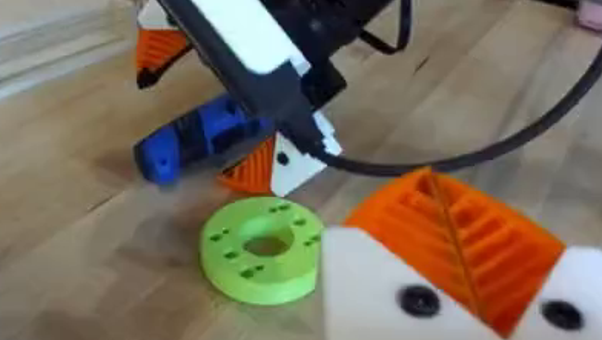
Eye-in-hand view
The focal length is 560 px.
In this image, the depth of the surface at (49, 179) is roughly 45.2 centimeters.
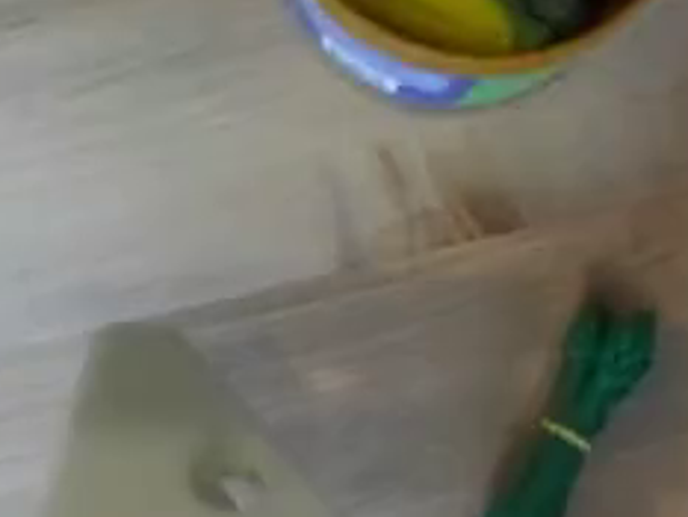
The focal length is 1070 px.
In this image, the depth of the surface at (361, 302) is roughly 43.0 centimeters.
